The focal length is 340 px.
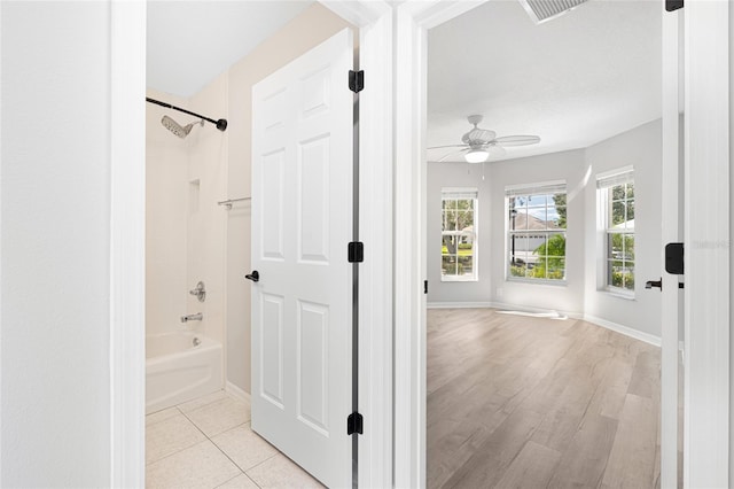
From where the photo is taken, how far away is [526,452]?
187cm

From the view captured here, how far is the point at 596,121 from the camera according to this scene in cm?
407

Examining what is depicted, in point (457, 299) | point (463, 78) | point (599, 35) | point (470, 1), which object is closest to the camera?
point (470, 1)

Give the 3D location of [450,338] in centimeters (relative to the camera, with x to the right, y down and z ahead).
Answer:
(101, 114, 416)

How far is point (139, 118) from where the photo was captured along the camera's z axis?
0.75 meters

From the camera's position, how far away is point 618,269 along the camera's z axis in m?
4.71

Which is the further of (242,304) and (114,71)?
(242,304)

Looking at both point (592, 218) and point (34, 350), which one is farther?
point (592, 218)

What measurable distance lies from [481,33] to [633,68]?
4.98ft

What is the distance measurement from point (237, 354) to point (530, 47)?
3.17m

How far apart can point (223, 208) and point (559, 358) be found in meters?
3.44

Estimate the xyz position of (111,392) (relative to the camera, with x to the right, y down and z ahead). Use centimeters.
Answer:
(-54, 31, 72)

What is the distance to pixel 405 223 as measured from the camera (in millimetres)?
1420

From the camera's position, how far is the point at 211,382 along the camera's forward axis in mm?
2588

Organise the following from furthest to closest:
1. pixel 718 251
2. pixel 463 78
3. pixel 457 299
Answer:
pixel 457 299 > pixel 463 78 > pixel 718 251

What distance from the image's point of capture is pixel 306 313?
1.68 m

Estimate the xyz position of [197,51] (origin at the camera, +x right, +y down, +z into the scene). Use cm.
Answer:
(-119, -135, 239)

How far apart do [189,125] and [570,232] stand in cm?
527

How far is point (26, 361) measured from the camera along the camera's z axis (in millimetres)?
630

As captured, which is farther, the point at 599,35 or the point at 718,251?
the point at 599,35

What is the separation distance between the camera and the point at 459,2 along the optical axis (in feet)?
4.18

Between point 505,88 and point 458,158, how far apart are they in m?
2.40

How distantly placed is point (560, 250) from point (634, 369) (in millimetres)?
2581
